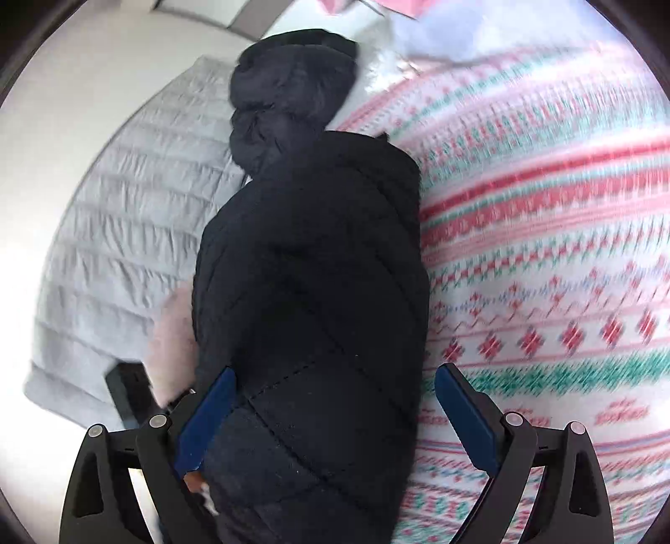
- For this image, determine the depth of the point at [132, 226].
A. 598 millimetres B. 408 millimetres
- A.
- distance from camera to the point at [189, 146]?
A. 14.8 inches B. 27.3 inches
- B.
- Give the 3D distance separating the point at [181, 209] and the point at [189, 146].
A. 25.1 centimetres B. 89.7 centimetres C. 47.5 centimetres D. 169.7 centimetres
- A.
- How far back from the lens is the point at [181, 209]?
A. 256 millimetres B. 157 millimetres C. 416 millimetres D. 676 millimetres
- D.
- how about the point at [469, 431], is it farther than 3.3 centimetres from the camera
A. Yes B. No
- A.
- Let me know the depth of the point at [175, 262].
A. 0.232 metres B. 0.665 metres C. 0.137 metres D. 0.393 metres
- B.
